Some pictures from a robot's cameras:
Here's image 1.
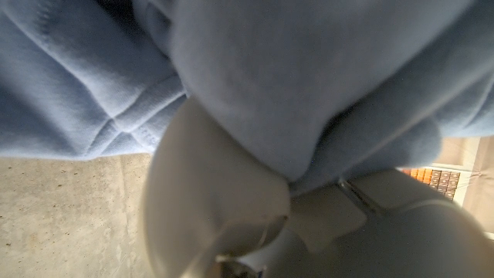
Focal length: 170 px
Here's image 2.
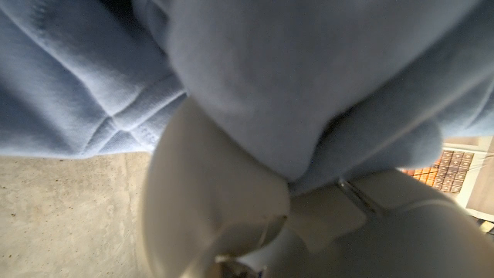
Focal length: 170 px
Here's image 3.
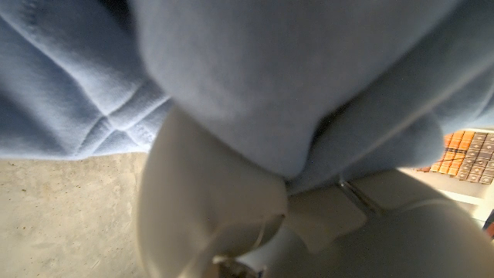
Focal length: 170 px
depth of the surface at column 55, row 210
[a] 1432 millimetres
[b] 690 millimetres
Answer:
[b] 690 millimetres
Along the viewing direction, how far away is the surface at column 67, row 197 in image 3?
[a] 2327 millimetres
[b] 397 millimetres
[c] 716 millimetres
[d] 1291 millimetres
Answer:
[c] 716 millimetres
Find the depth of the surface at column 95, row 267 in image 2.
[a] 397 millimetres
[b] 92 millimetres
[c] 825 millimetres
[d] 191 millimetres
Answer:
[c] 825 millimetres
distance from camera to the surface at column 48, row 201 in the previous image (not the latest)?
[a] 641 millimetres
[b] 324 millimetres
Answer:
[a] 641 millimetres
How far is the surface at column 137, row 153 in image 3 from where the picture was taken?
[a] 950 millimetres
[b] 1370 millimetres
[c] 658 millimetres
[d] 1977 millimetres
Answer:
[a] 950 millimetres
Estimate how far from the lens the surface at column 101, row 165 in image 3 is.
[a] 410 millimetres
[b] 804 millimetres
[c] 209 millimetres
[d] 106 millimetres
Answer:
[b] 804 millimetres
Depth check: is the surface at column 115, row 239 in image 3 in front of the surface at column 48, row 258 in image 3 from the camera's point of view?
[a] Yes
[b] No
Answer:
[b] No
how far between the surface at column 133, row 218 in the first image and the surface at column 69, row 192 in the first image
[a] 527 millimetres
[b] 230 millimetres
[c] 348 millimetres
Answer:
[c] 348 millimetres
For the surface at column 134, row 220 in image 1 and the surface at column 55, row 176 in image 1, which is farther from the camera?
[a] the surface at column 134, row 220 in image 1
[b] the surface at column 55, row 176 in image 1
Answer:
[a] the surface at column 134, row 220 in image 1
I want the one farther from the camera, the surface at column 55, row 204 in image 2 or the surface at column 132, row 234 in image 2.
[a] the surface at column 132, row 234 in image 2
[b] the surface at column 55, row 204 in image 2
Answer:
[a] the surface at column 132, row 234 in image 2
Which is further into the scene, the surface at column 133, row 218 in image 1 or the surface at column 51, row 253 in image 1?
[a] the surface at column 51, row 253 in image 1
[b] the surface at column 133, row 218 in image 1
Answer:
[b] the surface at column 133, row 218 in image 1
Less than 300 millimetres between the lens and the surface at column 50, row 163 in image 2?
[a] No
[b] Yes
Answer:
[a] No
